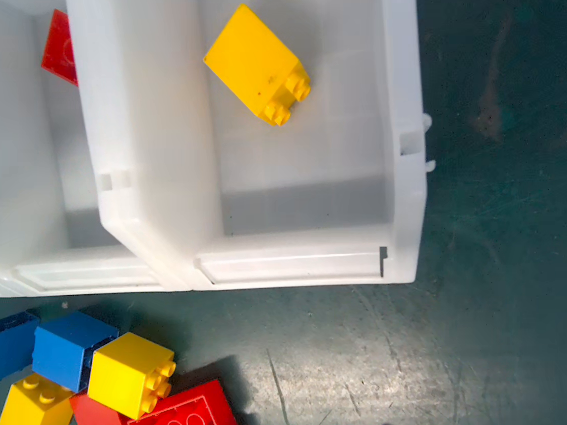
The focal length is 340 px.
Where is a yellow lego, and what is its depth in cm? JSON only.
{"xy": [248, 58], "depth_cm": 16.8}
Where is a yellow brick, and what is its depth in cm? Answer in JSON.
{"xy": [133, 365], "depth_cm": 21.9}
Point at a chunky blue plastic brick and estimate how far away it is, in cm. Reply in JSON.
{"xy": [4, 353], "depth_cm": 24.8}
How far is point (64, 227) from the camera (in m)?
0.24
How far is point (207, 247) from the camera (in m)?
0.19
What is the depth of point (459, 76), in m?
0.18
